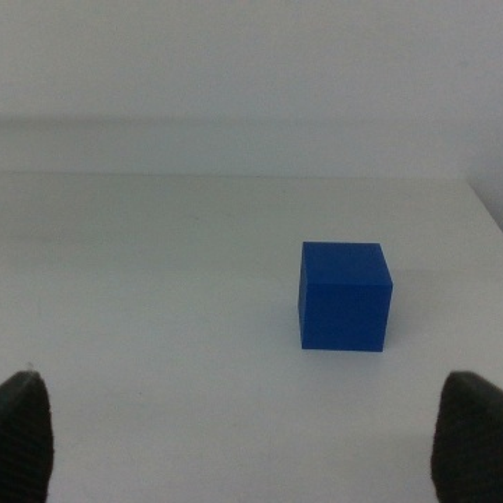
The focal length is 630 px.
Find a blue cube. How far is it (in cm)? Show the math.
Location: (345, 295)
Opposite edges: (343, 349), (348, 241)
Span in the image = sqrt((348 - 343)^2 + (349 - 241)^2) = 108 px
True span ≈ 6.7 cm
Depth = focal length * true span / span in the image = 630 * 6.7 / 108 = 39.1 cm
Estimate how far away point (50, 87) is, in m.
0.611
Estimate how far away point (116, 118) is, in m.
0.622
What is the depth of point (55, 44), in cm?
59.0
